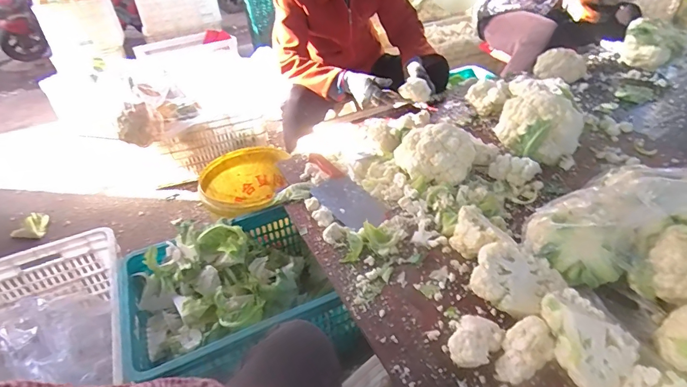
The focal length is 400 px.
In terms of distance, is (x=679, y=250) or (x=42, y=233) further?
(x=42, y=233)

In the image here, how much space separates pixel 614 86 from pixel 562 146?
1.751 feet

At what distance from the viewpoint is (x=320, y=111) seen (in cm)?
128.6

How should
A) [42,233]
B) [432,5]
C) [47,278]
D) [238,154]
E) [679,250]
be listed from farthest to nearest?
1. [432,5]
2. [42,233]
3. [238,154]
4. [47,278]
5. [679,250]

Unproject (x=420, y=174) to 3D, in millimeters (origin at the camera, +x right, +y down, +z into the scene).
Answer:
(162, -40, 849)

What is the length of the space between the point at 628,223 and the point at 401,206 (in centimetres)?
39.4

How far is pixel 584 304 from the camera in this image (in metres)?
0.56

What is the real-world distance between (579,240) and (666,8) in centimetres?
222.4

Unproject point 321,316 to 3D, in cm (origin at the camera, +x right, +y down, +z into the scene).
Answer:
(-4.3, 24.8, 81.6)

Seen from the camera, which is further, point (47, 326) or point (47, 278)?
point (47, 278)

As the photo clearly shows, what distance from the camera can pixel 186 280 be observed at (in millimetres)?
900

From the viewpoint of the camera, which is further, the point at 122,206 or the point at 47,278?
the point at 122,206

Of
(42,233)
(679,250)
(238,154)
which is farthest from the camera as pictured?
(42,233)

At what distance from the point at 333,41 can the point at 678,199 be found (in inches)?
40.59

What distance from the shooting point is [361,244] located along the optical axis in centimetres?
76.5

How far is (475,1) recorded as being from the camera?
2079mm

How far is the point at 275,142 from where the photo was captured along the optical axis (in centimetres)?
172.3

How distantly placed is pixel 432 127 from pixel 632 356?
52.7cm

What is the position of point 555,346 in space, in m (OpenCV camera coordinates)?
(0.284, 0.204, 0.543)

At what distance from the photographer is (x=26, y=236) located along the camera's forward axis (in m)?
1.36

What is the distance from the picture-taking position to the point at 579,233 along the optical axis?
0.61 m

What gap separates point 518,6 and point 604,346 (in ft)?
4.57

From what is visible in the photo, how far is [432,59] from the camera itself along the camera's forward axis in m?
1.21
